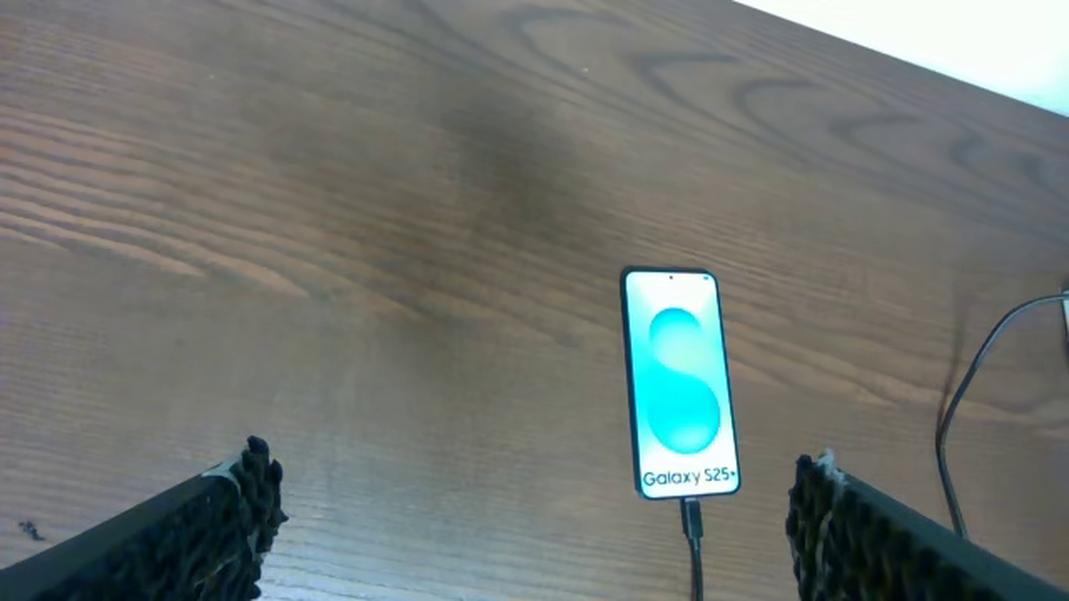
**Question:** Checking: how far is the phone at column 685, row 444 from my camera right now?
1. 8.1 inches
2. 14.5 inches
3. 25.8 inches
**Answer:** 2

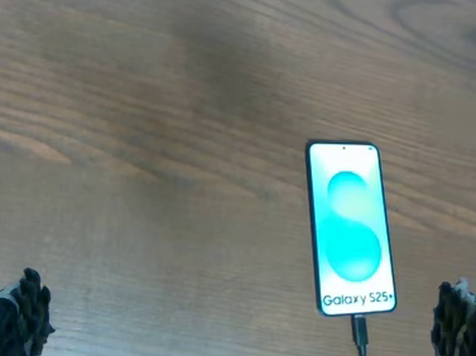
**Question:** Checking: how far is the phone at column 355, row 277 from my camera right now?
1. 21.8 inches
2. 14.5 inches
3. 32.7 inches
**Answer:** 2

